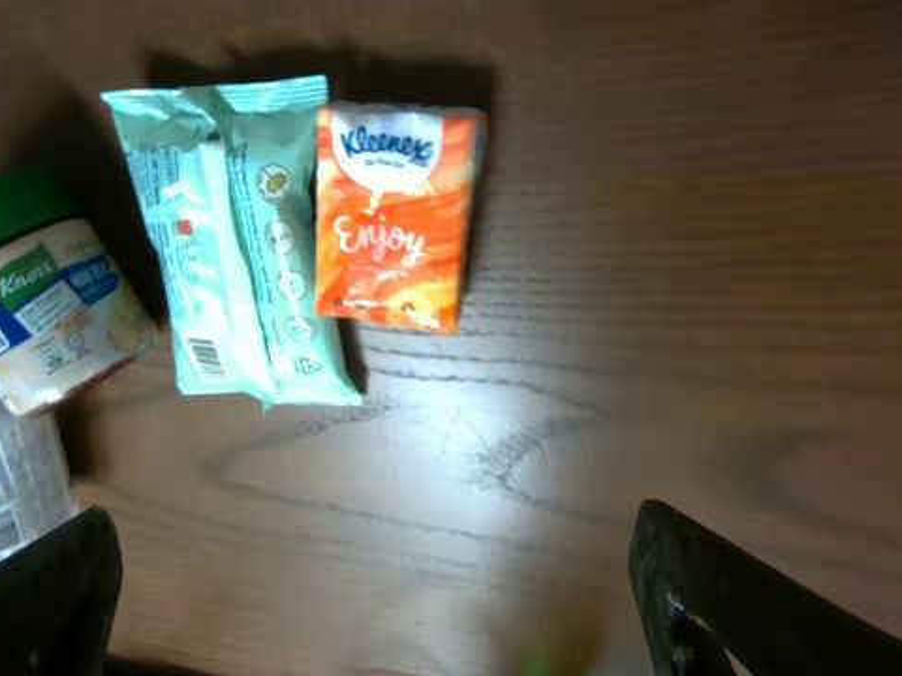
If a robot mixed up left and right and fetched what it thought was the left one of the jar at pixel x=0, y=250 and the green pack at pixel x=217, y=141 in this image, which would it bring, the jar or the green pack?
(A) the jar
(B) the green pack
B
Suppose the picture is rotated 360 degrees. Which side of the gripper would the green pack then be on, right or left?
(A) right
(B) left
B
Suppose you tipped the photo onto its side so its top edge faced right. Which of the green pack or the jar would sit nearer the left edge?
(A) the jar
(B) the green pack
A
Is the jar farther from the left or right edge of the photo?
(A) right
(B) left
A
